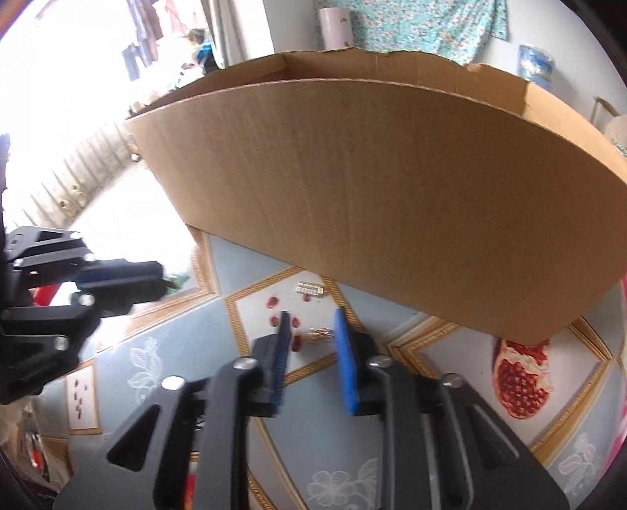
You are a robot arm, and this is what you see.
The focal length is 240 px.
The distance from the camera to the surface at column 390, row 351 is 117 millimetres.
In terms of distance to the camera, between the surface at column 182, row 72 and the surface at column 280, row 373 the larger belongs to the surface at column 182, row 72.
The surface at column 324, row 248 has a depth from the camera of 124 millimetres.
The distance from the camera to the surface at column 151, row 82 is 1266 millimetres.
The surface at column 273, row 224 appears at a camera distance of 130 millimetres.
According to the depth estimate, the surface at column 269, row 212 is 123 millimetres from the camera.
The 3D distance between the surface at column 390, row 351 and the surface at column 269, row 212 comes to 97 millimetres.
